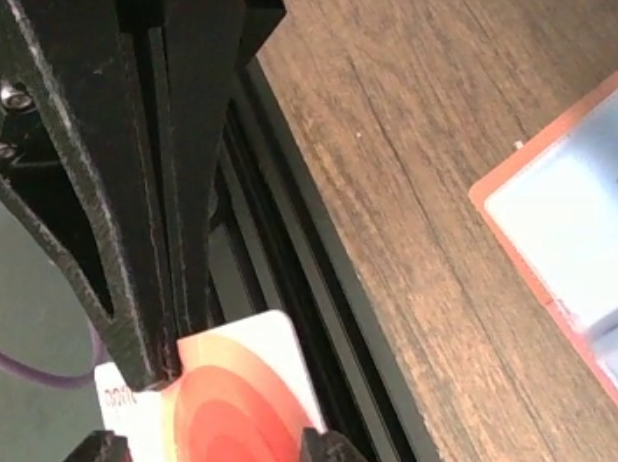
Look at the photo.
### depth check: the spot at [16, 345] vs the spot at [501, 406], which is farther
Answer in a sentence.
The farther one is the spot at [16, 345].

### Estimate how far from the lens the spot at [379, 296] is. Tell me briefly.
Close to 318 millimeters.

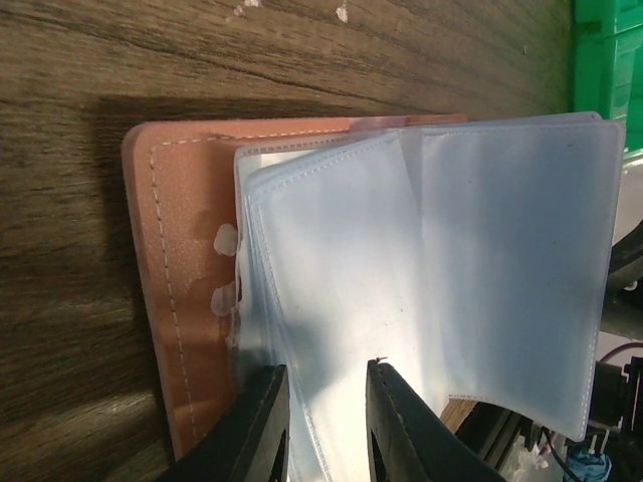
### depth check: the spot at [428, 73] vs the spot at [260, 62], which is farther
Answer in a sentence.
The farther one is the spot at [428, 73].

### Estimate how far from the lens the spot at [415, 60] is. Tell me briefly.
Close to 142 millimeters.

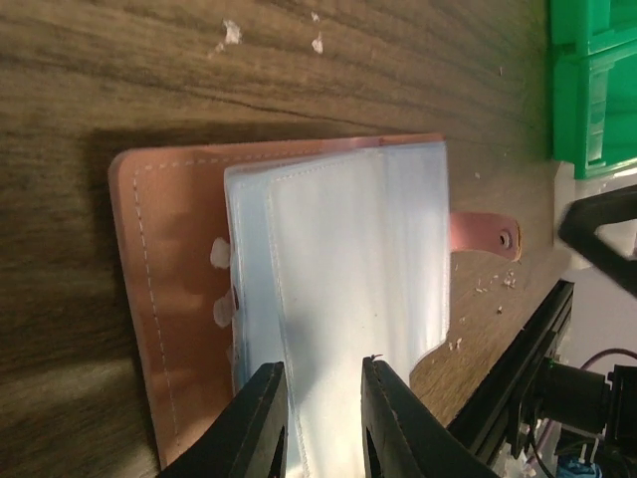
### depth check: the spot at [556, 202] vs the spot at [364, 216], which is farther
Answer in a sentence.
The farther one is the spot at [556, 202].

### Estimate how far from the lens the spot at [321, 61] is. Tell me briefly.
Close to 121 millimeters.

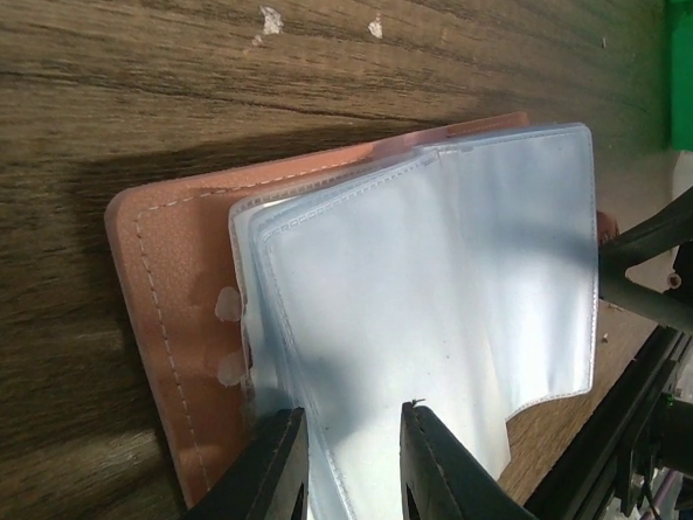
### depth check: the spot at [171, 397] vs the spot at [546, 166], which is farther
Answer in a sentence.
The farther one is the spot at [546, 166].

### Estimate how far from the lens the spot at [666, 75] is. Tell me briefly.
Close to 360 millimeters.

